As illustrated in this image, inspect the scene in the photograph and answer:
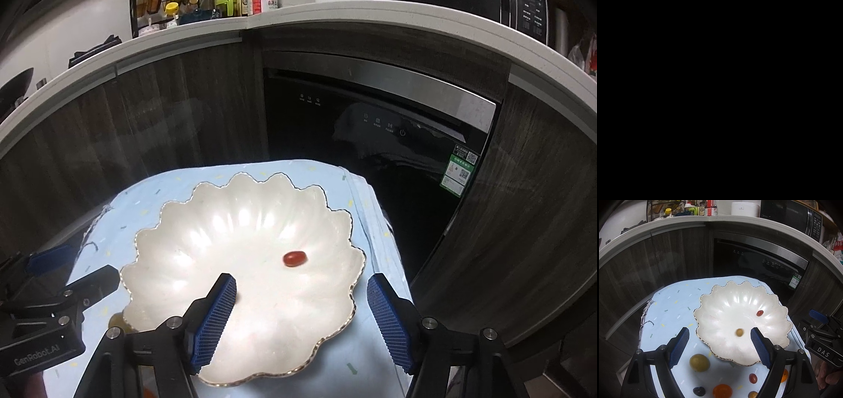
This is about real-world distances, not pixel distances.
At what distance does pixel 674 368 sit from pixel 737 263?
0.618 m

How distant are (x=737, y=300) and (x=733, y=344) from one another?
0.544 ft

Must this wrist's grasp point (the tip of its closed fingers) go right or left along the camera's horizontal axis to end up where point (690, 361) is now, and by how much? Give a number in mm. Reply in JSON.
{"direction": "left", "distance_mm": 66}

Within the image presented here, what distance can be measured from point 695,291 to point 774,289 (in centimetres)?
44.1

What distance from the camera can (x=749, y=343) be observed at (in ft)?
0.799

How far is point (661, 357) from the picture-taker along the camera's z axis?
0.183 feet

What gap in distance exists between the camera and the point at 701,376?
18.1 centimetres

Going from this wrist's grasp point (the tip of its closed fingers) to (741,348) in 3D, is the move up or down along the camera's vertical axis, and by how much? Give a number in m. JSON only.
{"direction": "down", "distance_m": 0.090}

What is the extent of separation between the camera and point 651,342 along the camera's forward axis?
22.2 centimetres

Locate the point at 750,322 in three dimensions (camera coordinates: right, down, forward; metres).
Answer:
(0.102, 0.063, 0.293)

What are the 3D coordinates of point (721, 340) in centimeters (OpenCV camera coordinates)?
(0.4, 10.3, 24.6)

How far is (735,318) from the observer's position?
30.4cm

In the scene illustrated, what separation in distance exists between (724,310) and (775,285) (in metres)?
0.362

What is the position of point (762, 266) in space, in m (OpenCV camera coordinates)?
(0.241, -0.209, 0.455)

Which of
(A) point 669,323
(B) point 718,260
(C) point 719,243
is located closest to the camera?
(A) point 669,323

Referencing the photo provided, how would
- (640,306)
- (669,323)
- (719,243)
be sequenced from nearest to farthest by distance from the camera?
(669,323) → (640,306) → (719,243)

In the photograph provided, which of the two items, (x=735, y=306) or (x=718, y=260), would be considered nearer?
(x=735, y=306)

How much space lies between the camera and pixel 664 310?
31.3 centimetres

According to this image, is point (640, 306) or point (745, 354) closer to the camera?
point (745, 354)

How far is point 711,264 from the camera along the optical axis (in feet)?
2.301

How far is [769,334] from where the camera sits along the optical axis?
25.4 centimetres

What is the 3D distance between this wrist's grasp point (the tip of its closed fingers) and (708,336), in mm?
116

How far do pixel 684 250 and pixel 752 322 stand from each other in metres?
0.537

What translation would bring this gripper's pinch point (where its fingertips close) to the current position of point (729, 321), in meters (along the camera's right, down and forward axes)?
(0.031, 0.024, 0.164)

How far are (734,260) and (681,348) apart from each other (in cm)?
59.2

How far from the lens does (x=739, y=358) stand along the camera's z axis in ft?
0.618

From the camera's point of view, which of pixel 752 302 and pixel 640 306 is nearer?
pixel 752 302
